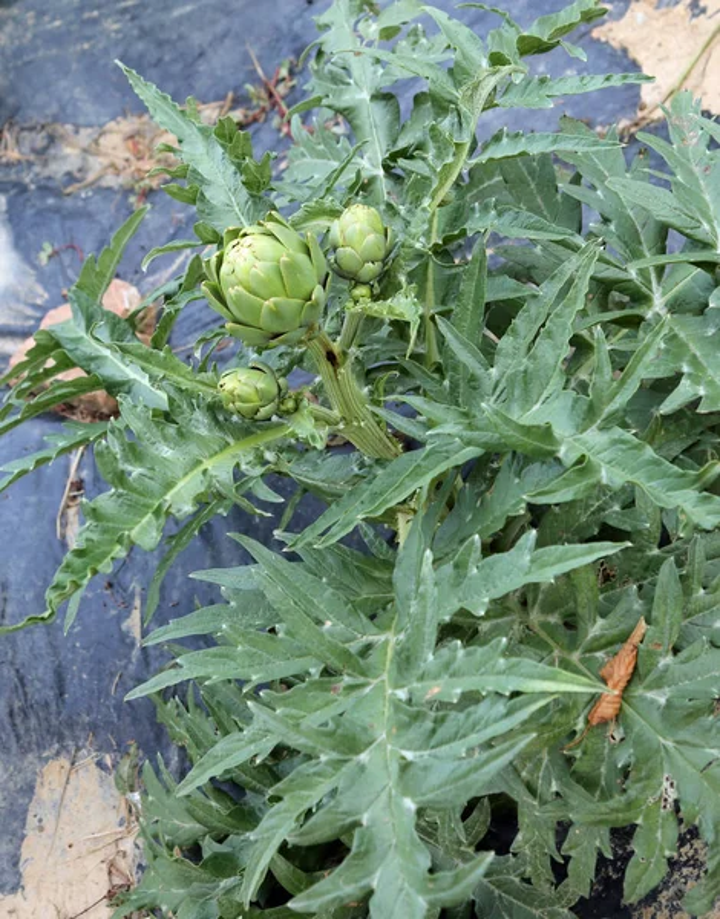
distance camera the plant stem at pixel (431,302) 111.4 centimeters
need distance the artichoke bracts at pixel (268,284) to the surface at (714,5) 86.0 centimeters
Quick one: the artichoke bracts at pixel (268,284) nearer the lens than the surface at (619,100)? yep
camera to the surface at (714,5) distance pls 152.8 centimeters
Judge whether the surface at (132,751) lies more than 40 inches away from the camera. yep
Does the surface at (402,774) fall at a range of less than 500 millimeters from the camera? nope
